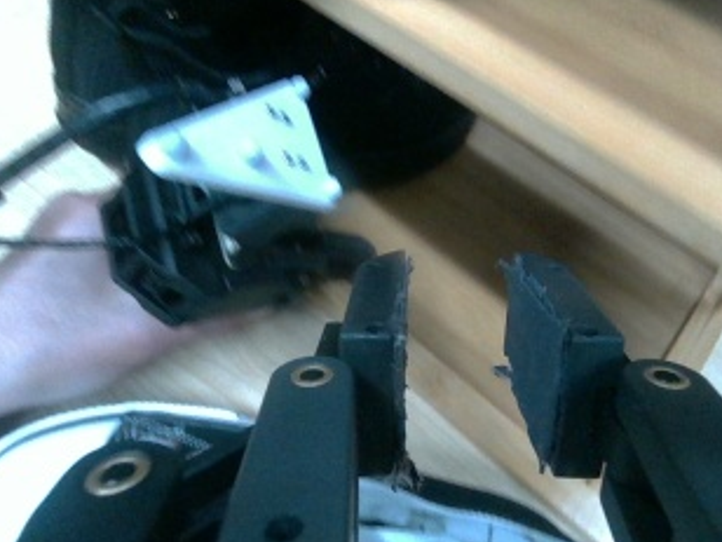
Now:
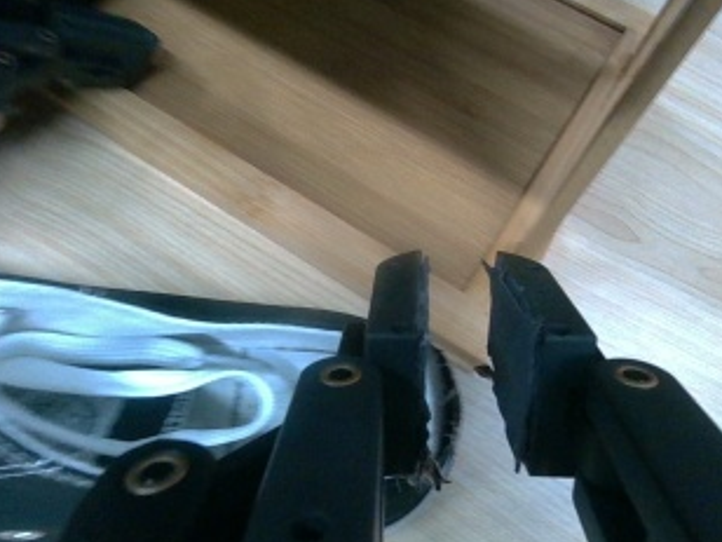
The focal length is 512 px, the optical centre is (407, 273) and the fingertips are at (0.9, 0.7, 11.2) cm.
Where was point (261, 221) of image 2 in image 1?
[437, 402]
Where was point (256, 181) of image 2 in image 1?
[435, 368]
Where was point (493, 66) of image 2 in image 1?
[609, 288]
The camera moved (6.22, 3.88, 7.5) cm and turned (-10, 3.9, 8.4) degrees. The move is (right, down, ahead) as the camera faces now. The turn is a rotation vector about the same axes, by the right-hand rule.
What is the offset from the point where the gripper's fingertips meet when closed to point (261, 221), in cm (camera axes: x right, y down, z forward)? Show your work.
Match in image 1: (437, 402)
Lens distortion: small
Without the rotation = (437, 402) rotated by (10, -3.9, -8.4) degrees = (413, 307)
Disparity in x = 413 - 261 = 152 px
Pixels from centre = 413 - 407 = 6 px
Depth = (focal length × move right - pixels from centre × move ahead) / disparity = (512 × 6.22 - 6 × 7.5) / 152 = (3184.64 - 45) / 152 = 3139.64 / 152 = 20.7 cm
Right of the camera = (x - centre x) × depth / focal length = (261 - 407) × 20.7 / 512 = -5.9 cm
Down from the camera = (y - centre y) × depth / focal length = (221 - 273) × 20.7 / 512 = -2.1 cm
From the fingertips = (right, down, depth) - fingertips = (-5.9, -2.1, 20.7) - (0.9, 0.7, 11.2) = (-6.8, -2.8, 9.5) cm
Would closing now pinch that exact spot? no
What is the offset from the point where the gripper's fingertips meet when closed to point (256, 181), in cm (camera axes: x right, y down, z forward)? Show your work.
Match in image 1: (435, 368)
Lens distortion: small
Without the rotation = (435, 368) rotated by (10, -3.9, -8.4) degrees = (407, 275)
Disparity in x = 407 - 256 = 151 px
Pixels from centre = 407 - 407 = 0 px
Depth = (focal length × move right - pixels from centre × move ahead) / disparity = (512 × 6.22 - 0 × 7.5) / 151 = (3184.64 - 0) / 151 = 3184.64 / 151 = 21.1 cm
Right of the camera = (x - centre x) × depth / focal length = (256 - 407) × 21.1 / 512 = -6.2 cm
Down from the camera = (y - centre y) × depth / focal length = (181 - 273) × 21.1 / 512 = -3.8 cm
From the fingertips = (right, down, depth) - fingertips = (-6.2, -3.8, 21.1) - (0.9, 0.7, 11.2) = (-7.1, -4.5, 9.9) cm
Would closing now pinch that exact spot? no
